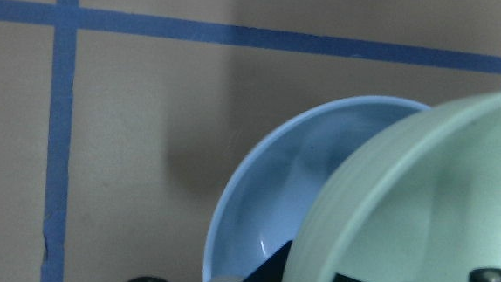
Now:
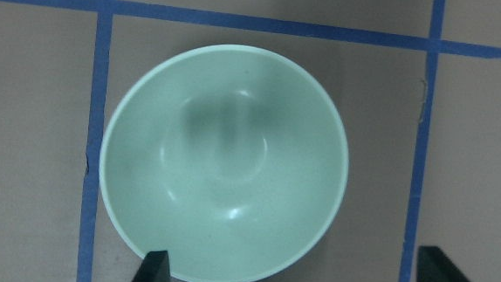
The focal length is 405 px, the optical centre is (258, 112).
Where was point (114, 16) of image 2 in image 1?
[79, 31]
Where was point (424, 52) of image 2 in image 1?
[500, 76]
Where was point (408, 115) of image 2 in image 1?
hidden
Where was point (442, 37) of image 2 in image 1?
out of view
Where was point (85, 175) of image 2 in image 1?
[43, 261]
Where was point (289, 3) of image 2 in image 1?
[327, 12]
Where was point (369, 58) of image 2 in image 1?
[431, 84]
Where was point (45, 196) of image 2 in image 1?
out of view
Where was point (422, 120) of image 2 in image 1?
hidden
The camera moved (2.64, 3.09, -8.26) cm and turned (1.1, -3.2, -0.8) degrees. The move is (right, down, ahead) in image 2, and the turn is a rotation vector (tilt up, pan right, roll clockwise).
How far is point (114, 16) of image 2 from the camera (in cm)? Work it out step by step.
In image 1: (79, 31)
Lens distortion: small
Without the rotation = (79, 31) rotated by (-1.1, 3.2, 0.8) degrees = (107, 39)
Shift in y = 39 − 16 = 23 px
Pixels from centre = 39 − 112 = -73 px
Depth = (focal length × move down − pixels from centre × move ahead) ÷ shift = (405 × 3.09 − (-73) × (-8.26)) ÷ 23 = (1251.45 − 602.98) ÷ 23 = 648.47 ÷ 23 = 28.2 cm
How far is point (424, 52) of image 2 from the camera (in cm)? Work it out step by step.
In image 1: (500, 76)
Lens distortion: small
Without the rotation = (500, 76) rotated by (-1.1, 3.2, 0.8) degrees = (532, 86)
Shift in x = 532 − 424 = 108 px
Pixels from centre = 532 − 258 = 274 px
Depth = (focal length × move right − pixels from centre × move ahead) ÷ shift = (405 × 2.64 − 274 × (-8.26)) ÷ 108 = (1069.2 − (-2263.24)) ÷ 108 = 3332.44 ÷ 108 = 30.9 cm
